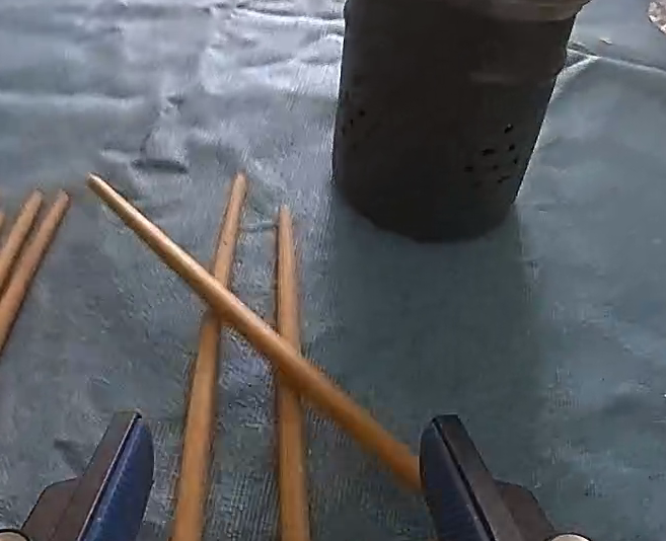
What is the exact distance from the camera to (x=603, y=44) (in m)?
0.351

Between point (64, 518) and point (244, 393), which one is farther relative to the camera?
point (244, 393)

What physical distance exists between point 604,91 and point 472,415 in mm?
221

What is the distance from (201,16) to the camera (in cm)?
32.9

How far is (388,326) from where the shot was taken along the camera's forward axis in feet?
0.648

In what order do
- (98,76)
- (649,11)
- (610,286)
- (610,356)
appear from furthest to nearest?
(649,11)
(98,76)
(610,286)
(610,356)

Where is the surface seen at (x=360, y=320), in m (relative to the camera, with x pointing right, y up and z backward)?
(0.009, -0.016, -0.199)

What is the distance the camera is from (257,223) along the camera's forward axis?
224 mm

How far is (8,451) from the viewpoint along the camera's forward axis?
0.511 ft

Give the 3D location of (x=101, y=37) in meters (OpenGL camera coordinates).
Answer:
(-0.125, 0.129, -0.309)

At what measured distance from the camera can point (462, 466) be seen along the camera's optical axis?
9.7 centimetres

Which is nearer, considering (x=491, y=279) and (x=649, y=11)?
(x=491, y=279)

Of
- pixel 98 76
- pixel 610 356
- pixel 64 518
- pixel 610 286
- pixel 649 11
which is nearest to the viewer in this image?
pixel 64 518

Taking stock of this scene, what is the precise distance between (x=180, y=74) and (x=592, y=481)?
249mm

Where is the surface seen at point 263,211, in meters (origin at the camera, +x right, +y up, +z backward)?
(-0.026, 0.022, -0.228)

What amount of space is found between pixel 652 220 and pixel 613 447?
116 millimetres

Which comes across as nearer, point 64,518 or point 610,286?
point 64,518

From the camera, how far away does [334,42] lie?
1.035 feet

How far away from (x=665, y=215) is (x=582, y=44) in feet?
0.493

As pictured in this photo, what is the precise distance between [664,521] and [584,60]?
0.878 feet

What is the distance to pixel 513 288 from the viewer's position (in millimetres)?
213

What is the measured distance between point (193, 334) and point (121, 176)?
3.27 inches

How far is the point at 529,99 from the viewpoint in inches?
7.27
